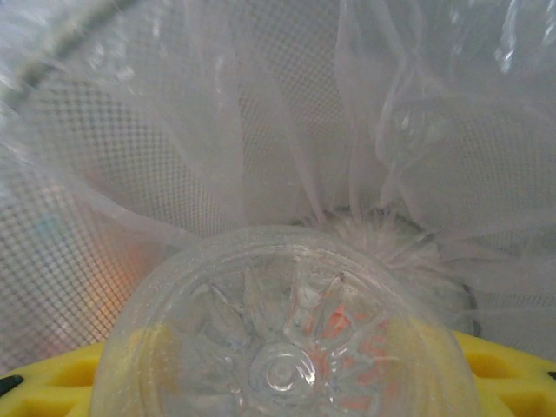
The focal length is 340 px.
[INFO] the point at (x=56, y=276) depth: 12 cm
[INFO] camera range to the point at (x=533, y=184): 16 cm
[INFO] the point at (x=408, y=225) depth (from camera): 32 cm
